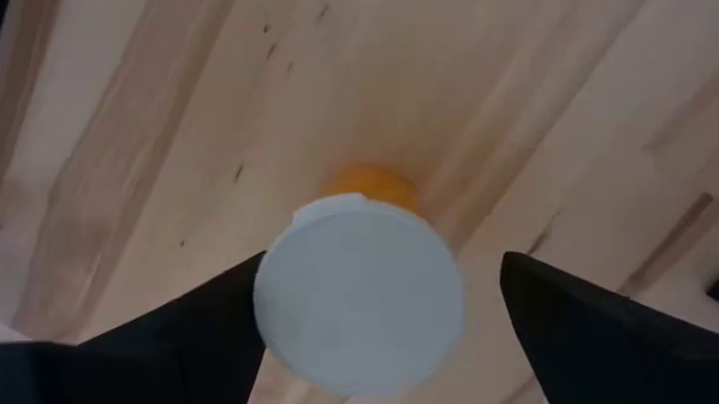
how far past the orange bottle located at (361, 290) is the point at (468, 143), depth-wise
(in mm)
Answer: 56mm
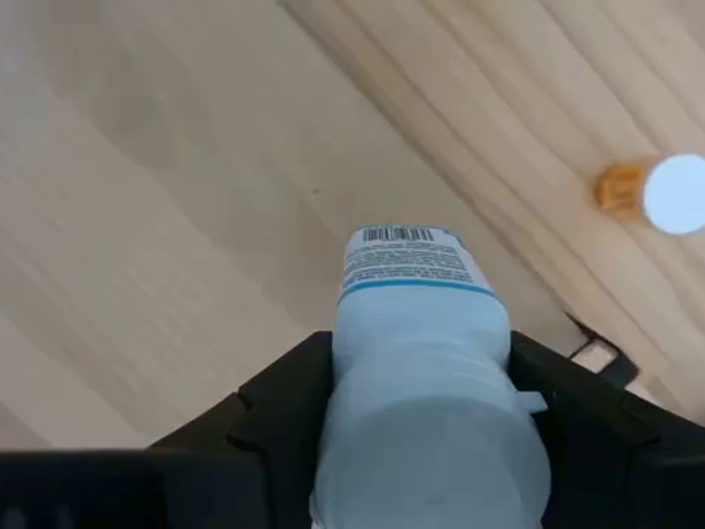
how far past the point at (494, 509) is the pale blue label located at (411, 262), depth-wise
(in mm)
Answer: 38mm
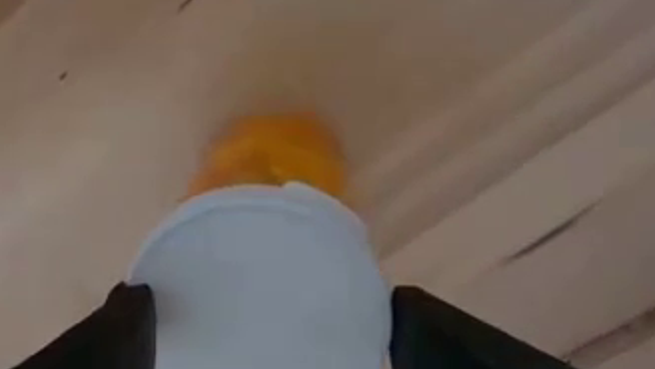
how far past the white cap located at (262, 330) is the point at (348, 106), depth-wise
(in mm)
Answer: 63mm
